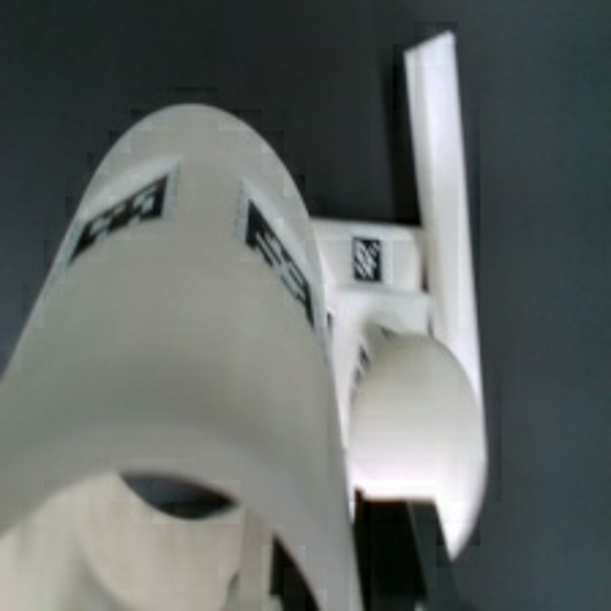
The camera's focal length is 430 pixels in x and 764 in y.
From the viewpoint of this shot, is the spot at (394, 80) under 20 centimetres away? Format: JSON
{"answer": false}

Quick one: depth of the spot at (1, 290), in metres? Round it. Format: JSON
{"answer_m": 0.29}

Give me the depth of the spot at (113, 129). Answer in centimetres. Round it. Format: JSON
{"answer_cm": 28}

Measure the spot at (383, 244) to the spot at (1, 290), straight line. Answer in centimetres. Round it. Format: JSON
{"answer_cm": 26}

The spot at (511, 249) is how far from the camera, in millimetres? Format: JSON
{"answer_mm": 324}

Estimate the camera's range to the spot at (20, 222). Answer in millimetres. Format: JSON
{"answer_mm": 286}

